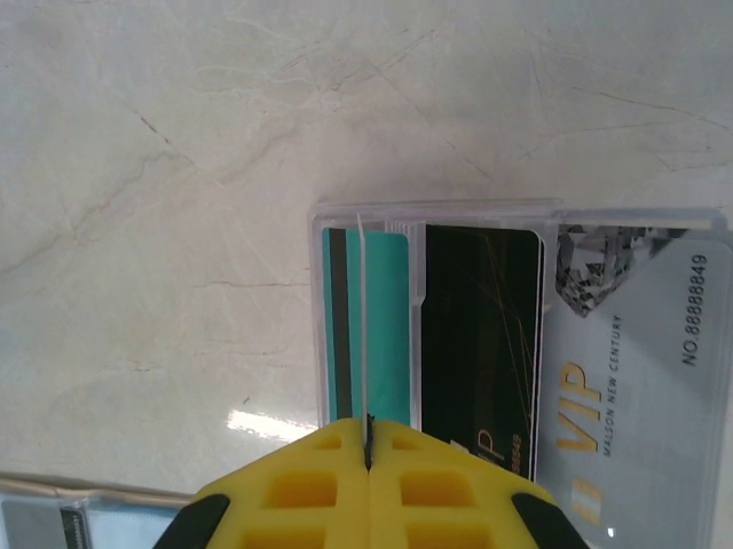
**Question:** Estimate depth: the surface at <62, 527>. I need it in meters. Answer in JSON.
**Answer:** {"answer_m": 0.238}

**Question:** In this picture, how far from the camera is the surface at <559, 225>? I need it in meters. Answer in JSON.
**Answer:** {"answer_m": 0.122}

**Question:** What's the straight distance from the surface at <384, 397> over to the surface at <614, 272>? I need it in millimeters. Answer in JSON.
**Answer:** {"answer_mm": 76}

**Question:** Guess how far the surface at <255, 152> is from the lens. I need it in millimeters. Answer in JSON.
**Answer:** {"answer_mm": 185}

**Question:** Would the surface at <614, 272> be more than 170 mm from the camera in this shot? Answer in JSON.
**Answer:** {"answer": false}

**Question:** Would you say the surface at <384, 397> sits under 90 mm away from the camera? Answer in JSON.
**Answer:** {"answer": false}

